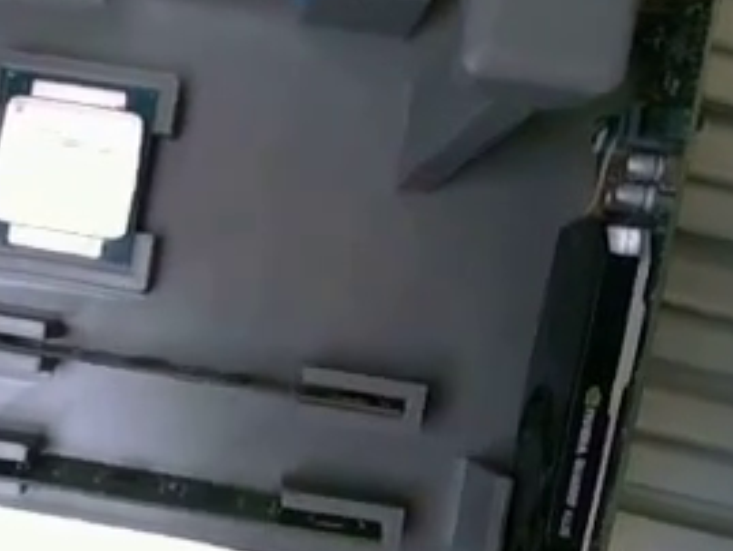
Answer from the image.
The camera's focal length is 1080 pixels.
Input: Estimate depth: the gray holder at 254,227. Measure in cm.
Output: 32.4 centimetres
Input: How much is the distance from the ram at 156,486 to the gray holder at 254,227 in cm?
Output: 8.3 centimetres
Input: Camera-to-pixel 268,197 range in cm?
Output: 32.6 centimetres
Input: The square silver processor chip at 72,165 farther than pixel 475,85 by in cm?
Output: 10.3 centimetres
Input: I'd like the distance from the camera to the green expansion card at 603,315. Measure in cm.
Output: 26.2 centimetres
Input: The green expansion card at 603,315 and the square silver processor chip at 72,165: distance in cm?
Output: 15.2 centimetres
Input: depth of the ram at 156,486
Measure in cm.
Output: 31.3 centimetres
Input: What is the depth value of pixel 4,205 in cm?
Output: 30.4 centimetres
